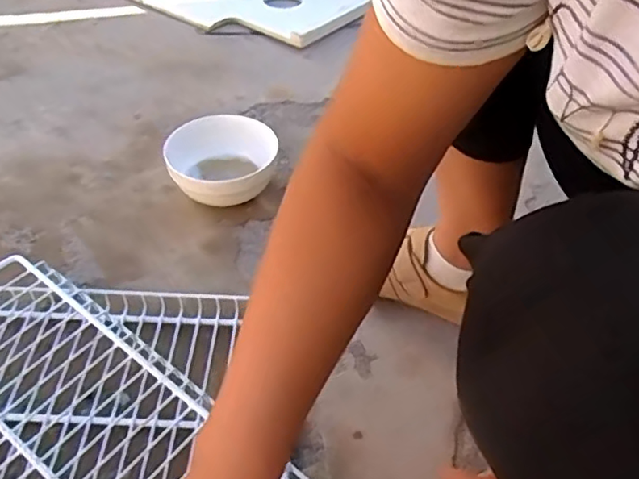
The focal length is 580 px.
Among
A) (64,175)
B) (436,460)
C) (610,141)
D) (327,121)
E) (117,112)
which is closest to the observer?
(610,141)

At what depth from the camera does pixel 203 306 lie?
24.49 inches

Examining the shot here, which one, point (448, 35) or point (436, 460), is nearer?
point (448, 35)

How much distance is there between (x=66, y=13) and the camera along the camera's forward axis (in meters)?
1.112

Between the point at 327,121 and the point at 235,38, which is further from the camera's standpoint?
the point at 235,38

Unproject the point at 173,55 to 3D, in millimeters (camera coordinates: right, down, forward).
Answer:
(-255, -323, 1017)

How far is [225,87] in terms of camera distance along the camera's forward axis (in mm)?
947

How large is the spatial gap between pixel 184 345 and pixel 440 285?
0.273 meters

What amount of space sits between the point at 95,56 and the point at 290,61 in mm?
341

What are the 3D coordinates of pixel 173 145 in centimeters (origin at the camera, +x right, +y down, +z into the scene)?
(-18.9, -12.2, 75.2)

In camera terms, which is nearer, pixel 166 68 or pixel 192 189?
pixel 192 189

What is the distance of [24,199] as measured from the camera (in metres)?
0.750

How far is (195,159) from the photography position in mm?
775

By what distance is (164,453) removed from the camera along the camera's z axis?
0.510 metres

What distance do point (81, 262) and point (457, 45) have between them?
551 mm

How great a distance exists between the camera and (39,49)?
1028mm

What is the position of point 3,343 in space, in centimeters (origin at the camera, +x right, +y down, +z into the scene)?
(-30.1, 9.9, 55.5)

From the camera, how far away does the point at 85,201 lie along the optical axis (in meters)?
0.755

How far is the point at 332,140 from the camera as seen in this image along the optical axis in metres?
0.330

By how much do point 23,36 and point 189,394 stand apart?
85.0cm

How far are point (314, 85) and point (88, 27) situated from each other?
46.5cm

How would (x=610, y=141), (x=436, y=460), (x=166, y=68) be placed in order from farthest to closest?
(x=166, y=68), (x=436, y=460), (x=610, y=141)

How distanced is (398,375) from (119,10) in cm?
93.3
